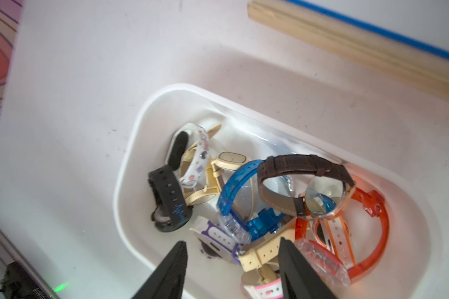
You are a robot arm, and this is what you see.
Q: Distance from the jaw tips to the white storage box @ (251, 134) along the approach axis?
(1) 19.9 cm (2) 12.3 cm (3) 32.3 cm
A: 2
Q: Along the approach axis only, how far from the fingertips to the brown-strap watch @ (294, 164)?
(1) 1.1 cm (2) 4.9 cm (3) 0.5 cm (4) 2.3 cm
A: 2
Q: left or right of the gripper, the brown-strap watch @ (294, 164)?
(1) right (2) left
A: 1
